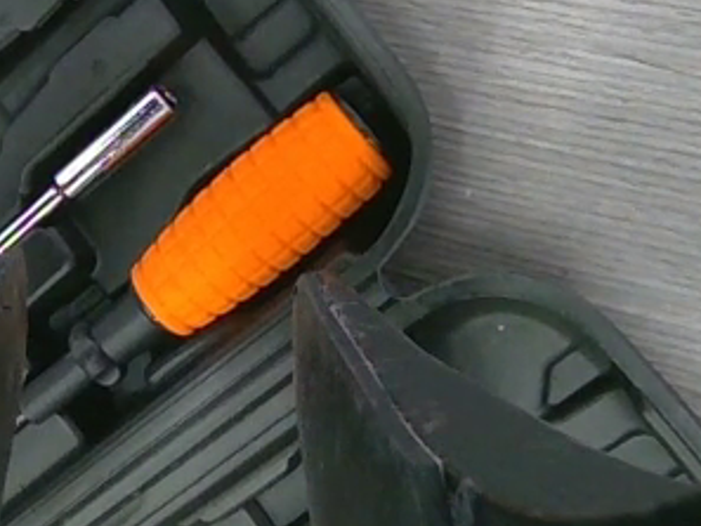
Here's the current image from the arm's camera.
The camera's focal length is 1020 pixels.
Query: So how far away from us is the point at (324, 163) in this picture?
A: 0.057 meters
B: 0.222 meters
C: 0.141 meters
D: 0.090 meters
Result: B
Query: Camera-to-orange-handled driver seen at (258, 213) range?
A: 0.341 meters
B: 0.099 meters
C: 0.226 meters
D: 0.149 meters
Result: C
Query: From this vantage point, how far off is the point at (695, 201)?
A: 0.233 meters
B: 0.107 meters
Result: A
Query: How far is the point at (315, 300) from me, looking through this camera?
A: 0.061 meters
B: 0.029 meters
C: 0.127 meters
Result: C
Query: Range to the point at (199, 383)?
A: 0.156 meters
B: 0.236 meters
Result: B
Query: Please report the distance between the lens and the point at (619, 298).
A: 0.122 meters
B: 0.238 meters
Result: B
Query: Range to the point at (492, 296)?
A: 0.234 meters
B: 0.607 meters
C: 0.377 meters
D: 0.145 meters
Result: A
